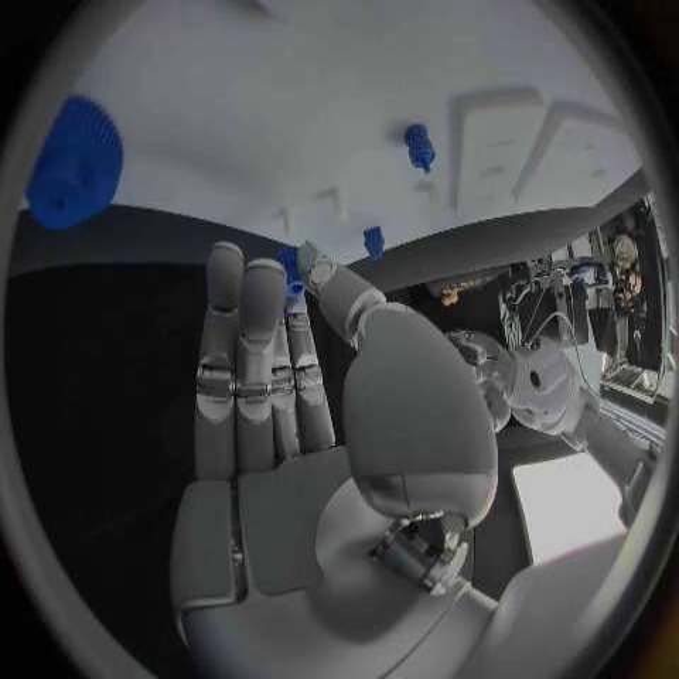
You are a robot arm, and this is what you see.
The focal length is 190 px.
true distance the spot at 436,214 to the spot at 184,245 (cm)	24.6
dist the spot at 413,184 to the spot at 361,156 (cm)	5.3
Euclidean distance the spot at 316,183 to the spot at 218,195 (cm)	6.4
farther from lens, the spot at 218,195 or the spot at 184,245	spot at 184,245
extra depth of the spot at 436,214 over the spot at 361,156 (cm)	6.9
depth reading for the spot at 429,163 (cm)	7.7
